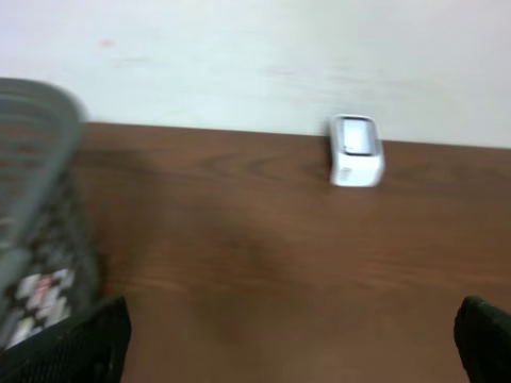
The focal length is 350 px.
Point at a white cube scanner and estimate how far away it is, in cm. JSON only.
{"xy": [357, 144], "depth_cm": 63.9}
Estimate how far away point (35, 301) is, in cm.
26.8
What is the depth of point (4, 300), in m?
0.219
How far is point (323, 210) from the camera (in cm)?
62.2
